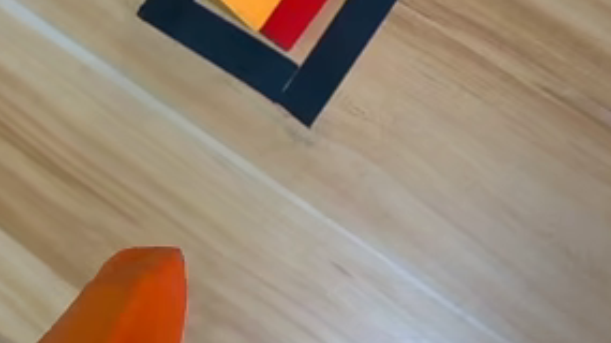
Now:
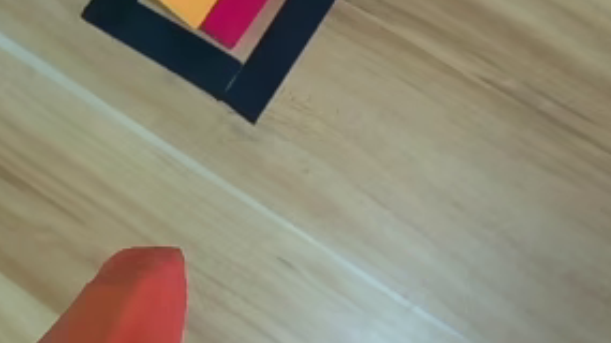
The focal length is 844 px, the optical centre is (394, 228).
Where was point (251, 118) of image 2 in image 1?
[307, 122]
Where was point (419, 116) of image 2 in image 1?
[476, 124]
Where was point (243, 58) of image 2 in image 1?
[299, 61]
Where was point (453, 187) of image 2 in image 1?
[510, 196]
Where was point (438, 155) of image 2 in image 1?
[495, 163]
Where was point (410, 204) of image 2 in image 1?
[466, 212]
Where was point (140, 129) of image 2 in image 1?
[194, 129]
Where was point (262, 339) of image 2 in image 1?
out of view
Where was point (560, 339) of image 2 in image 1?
out of view
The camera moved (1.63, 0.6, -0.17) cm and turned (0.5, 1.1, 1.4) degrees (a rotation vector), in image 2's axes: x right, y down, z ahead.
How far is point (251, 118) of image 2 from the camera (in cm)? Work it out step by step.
Match in image 1: (307, 122)
Lens distortion: small
Corrected for the turn = (307, 122) rotated by (-0.5, -1.1, -1.4) degrees = (288, 132)
Parallax in x = 288 - 251 = 37 px
Pixels from centre = 288 - 394 = -106 px
Depth = (focal length · move right - pixels from centre · move ahead) / parallax = (844 · 1.63 - (-106) · (-0.17)) / 37 = (1375.72 - 18.02) / 37 = 1357.7 / 37 = 36.7 cm
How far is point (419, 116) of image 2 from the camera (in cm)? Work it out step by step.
Match in image 1: (476, 124)
Lens distortion: small
Corrected for the turn = (476, 124) rotated by (-0.5, -1.1, -1.4) degrees = (457, 130)
Parallax in x = 457 - 419 = 38 px
Pixels from centre = 457 - 394 = 63 px
Depth = (focal length · move right - pixels from centre · move ahead) / parallax = (844 · 1.63 - 63 · (-0.17)) / 38 = (1375.72 - (-10.71)) / 38 = 1386.43 / 38 = 36.5 cm
